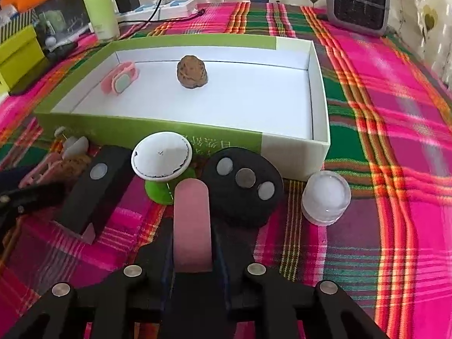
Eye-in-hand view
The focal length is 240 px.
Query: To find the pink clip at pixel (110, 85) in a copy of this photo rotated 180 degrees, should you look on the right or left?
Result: right
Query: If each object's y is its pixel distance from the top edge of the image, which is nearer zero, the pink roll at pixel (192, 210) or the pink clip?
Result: the pink clip
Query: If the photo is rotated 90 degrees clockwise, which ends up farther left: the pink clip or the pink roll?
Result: the pink roll
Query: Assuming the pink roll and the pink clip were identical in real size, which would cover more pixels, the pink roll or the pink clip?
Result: the pink roll
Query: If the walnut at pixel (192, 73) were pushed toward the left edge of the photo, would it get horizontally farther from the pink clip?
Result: no
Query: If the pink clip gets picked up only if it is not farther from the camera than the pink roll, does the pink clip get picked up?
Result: no
